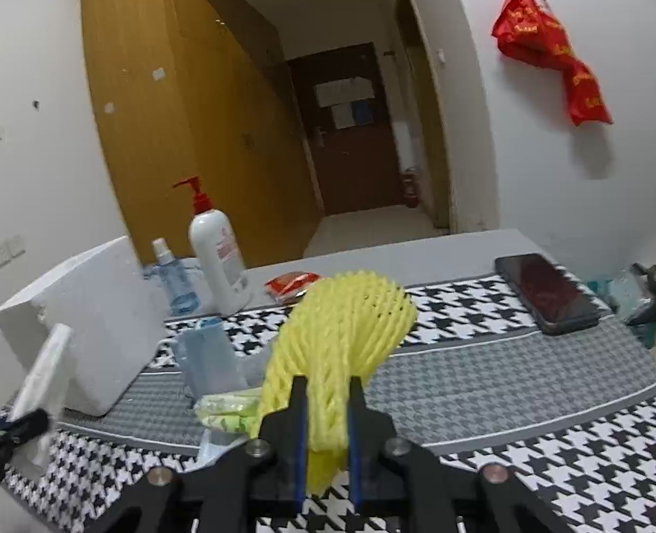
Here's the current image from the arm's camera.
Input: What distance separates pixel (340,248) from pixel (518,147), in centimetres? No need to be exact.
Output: Approximately 196 cm.
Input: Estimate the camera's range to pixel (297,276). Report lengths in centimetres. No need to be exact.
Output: Approximately 45 cm.
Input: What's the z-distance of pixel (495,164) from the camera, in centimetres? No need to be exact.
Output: Approximately 114 cm.
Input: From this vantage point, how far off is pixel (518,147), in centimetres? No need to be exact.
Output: Approximately 108 cm.
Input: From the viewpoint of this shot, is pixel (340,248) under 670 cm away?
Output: Yes.
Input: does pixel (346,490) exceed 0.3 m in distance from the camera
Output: No.
